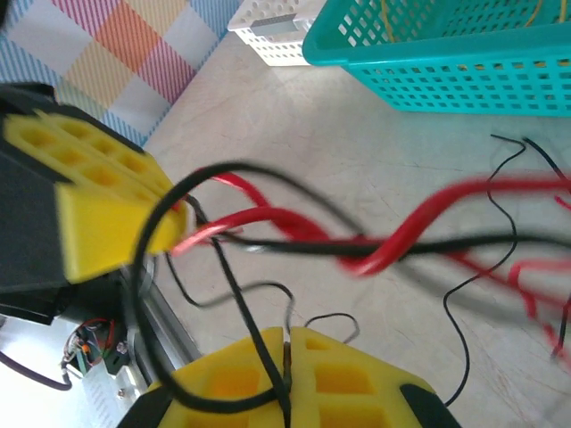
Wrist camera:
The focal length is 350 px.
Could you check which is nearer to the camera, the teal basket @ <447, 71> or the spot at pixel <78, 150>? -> The spot at pixel <78, 150>
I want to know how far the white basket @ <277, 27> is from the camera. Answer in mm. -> 390 millimeters
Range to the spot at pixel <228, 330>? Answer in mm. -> 334 millimeters
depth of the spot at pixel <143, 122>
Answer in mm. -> 712 millimeters
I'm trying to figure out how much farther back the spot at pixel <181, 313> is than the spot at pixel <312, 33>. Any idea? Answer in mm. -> 98 millimeters
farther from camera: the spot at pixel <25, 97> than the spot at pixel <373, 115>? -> No
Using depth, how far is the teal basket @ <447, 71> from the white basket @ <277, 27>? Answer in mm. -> 228 millimeters
